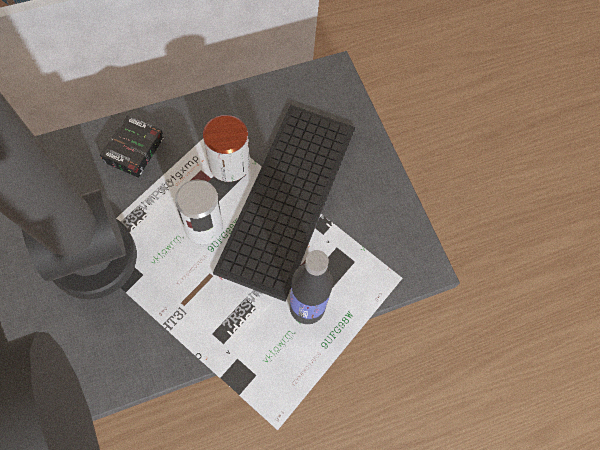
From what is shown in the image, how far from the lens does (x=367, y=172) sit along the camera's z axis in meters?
1.123

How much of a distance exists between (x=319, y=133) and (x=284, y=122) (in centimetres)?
6.9

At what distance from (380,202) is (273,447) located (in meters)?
0.773

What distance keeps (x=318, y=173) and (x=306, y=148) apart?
0.180 ft

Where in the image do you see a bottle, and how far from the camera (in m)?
(311,288), 0.859 m

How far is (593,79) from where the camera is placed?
79.86 inches

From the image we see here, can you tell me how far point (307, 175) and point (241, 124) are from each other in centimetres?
15.6

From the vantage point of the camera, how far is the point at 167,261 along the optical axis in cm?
104.0

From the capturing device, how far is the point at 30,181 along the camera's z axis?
0.642 meters

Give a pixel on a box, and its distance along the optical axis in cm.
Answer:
(132, 146), 109.0 cm

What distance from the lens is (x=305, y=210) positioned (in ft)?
3.519

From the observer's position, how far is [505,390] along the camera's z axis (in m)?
1.622

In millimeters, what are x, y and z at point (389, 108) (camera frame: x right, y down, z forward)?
(285, -371, 1947)

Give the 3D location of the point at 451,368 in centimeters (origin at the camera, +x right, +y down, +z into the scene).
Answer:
(40.6, 38.4, 163.8)

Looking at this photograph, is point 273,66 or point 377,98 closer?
point 273,66

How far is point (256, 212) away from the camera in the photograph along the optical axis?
106.7 centimetres

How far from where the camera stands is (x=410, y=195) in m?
1.109

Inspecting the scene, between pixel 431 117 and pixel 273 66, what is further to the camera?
pixel 431 117

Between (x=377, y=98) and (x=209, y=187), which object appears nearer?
(x=209, y=187)

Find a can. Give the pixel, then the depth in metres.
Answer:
[199, 211], 0.946 metres
